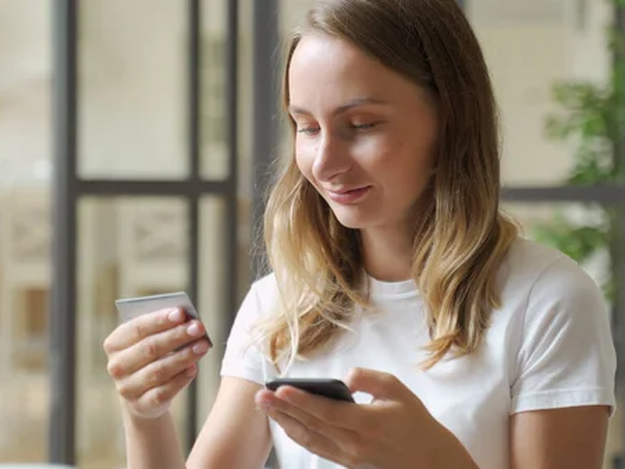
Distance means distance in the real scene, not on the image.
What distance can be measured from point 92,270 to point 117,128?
0.30 metres

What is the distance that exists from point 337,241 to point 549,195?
1.14m

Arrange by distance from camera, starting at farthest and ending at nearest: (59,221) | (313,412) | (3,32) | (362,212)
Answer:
1. (3,32)
2. (59,221)
3. (362,212)
4. (313,412)

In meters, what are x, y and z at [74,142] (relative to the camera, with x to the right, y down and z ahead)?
(-0.49, -0.19, 2.52)

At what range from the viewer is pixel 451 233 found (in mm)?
1406

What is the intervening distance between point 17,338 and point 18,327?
15 cm

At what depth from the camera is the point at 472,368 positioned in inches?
54.3

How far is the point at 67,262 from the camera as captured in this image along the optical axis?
253 centimetres

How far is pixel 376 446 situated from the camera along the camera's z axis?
3.88 feet

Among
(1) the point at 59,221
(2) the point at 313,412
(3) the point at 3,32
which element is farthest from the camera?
(3) the point at 3,32

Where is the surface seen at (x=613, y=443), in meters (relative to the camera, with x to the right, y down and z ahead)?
(0.68, 0.47, 2.81)

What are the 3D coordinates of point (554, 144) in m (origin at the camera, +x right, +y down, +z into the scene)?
(0.52, -0.19, 2.66)

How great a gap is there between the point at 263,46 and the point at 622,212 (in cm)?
81

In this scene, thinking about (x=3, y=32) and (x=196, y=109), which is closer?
(x=196, y=109)

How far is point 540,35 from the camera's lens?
259 cm

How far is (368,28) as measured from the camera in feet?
4.44

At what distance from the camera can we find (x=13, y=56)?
7037 mm

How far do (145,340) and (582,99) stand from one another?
1597 millimetres

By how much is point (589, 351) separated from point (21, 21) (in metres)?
6.18

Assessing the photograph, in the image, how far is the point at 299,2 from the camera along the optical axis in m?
2.58

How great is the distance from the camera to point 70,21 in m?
2.49

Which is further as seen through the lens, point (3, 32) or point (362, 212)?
point (3, 32)

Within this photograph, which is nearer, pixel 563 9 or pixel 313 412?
pixel 313 412
